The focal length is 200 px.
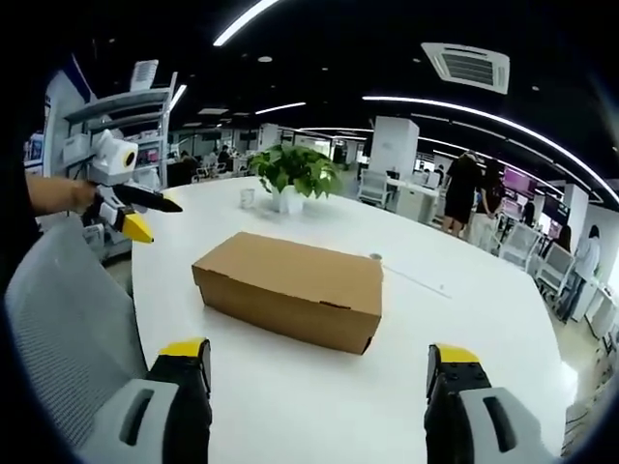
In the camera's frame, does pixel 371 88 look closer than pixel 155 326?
No

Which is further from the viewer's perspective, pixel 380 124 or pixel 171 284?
pixel 380 124

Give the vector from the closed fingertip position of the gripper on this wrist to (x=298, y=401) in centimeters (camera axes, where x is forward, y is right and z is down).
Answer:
(7.4, -3.6, 13.5)

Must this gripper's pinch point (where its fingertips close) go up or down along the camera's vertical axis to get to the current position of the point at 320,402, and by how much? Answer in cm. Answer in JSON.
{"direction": "down", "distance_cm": 13.8}

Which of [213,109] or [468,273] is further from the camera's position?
[213,109]

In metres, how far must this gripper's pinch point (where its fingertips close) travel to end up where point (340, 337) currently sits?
0.161

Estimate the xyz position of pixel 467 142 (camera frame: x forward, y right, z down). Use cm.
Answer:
(425.0, 443.5, -315.0)

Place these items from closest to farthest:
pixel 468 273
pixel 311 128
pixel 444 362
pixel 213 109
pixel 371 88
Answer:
1. pixel 444 362
2. pixel 468 273
3. pixel 371 88
4. pixel 213 109
5. pixel 311 128

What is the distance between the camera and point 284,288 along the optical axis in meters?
0.267

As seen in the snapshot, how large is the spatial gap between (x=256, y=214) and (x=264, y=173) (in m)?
0.174

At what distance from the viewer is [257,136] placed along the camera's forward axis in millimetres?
5776

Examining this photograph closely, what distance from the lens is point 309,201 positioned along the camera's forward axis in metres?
1.101

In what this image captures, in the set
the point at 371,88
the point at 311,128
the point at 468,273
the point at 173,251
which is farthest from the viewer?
the point at 311,128

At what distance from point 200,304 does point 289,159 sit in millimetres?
599

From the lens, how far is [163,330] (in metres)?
0.252

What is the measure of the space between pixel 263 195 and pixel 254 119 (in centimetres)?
619.3

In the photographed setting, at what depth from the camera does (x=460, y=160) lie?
2016mm

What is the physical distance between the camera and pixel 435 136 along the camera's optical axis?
15.659ft

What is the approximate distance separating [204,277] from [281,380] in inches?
7.80

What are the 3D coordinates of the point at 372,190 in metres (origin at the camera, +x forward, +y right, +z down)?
(3.252, 0.917, -0.966)

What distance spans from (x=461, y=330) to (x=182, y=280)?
0.611 m

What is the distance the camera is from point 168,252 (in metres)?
0.466

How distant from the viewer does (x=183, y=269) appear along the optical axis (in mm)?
414

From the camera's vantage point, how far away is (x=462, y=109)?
2.449m

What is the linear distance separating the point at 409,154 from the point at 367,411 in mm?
5947

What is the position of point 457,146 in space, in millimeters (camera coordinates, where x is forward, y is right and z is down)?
(4489, 4173, -3053)

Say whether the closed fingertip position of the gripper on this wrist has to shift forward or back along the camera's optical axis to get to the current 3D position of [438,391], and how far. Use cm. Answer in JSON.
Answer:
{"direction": "back", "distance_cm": 6.4}
